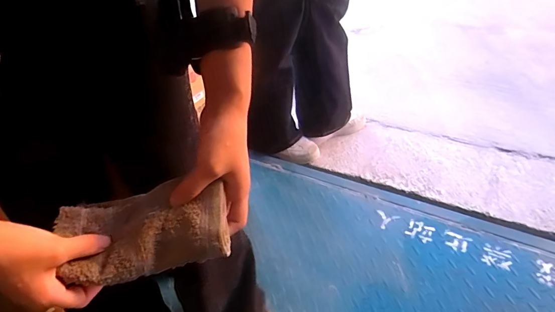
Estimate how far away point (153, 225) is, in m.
0.32
